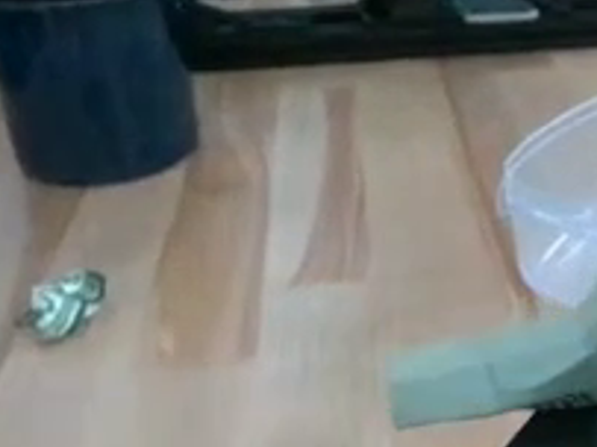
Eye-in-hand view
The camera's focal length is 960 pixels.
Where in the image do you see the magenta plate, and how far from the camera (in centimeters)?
I can't see the magenta plate here.
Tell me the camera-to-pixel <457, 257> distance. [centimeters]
39.2 cm
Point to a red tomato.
I don't see any red tomato in this image.
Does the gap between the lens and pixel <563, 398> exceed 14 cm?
No
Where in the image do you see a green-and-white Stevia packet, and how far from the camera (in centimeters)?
<557, 366>, 9.7 cm
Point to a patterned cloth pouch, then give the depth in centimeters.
I don't see a patterned cloth pouch.
